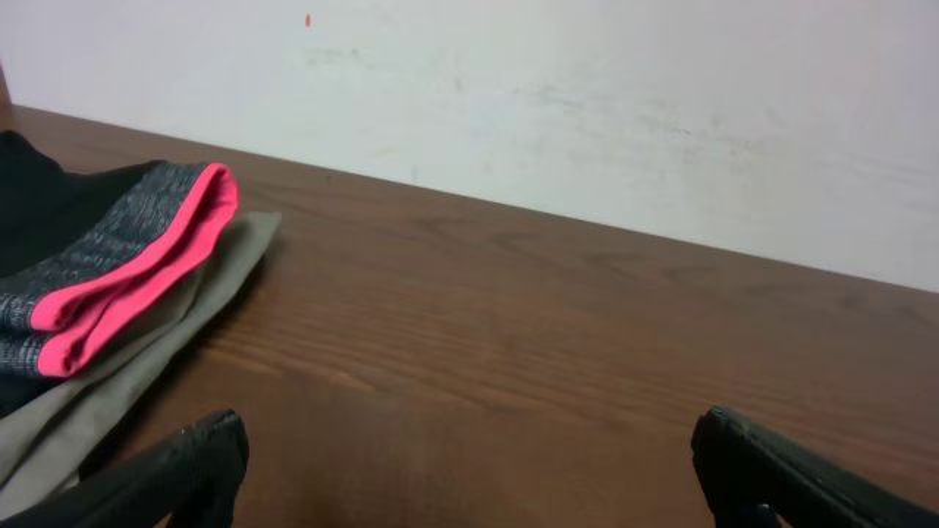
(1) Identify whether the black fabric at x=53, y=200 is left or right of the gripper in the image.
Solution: left
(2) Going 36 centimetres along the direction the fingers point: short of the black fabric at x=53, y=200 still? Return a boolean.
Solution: false
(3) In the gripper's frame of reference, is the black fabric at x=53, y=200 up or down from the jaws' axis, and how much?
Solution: down: 2.1 centimetres
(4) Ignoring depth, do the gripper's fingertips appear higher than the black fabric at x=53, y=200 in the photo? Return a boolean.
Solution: false
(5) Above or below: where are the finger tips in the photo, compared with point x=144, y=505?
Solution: above
